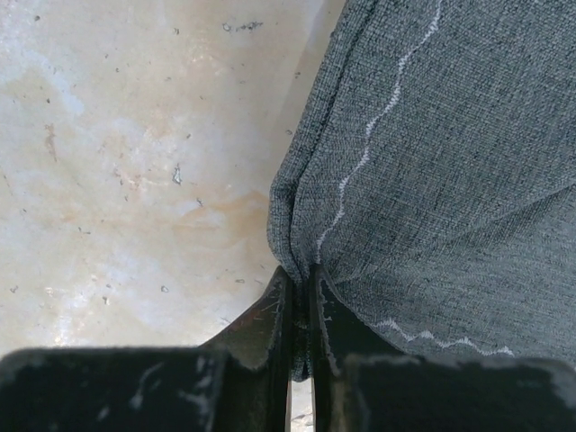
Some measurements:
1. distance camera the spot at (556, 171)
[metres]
0.136m.
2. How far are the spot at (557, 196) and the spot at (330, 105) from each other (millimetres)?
97mm.
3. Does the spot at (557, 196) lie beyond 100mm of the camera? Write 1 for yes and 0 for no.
1
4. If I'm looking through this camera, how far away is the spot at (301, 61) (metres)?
0.121m.
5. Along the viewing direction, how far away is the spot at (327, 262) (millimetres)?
146mm.
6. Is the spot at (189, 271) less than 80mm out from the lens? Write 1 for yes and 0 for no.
0
